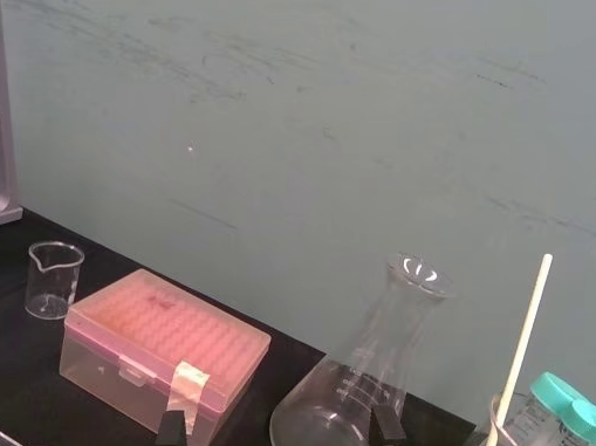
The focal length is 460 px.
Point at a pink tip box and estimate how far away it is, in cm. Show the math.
Position in the image: (138, 329)
Endpoints: (77, 303), (238, 399)
Span in pixels = √((238 − 77)² + (399 − 303)²) = 187 px
Physical span ≈ 11.6 cm
Distance = focal length × physical span ÷ span in pixels = 460 × 11.6 ÷ 187 = 28.5 cm
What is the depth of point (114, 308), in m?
0.304
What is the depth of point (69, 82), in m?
0.726
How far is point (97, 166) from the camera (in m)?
0.759
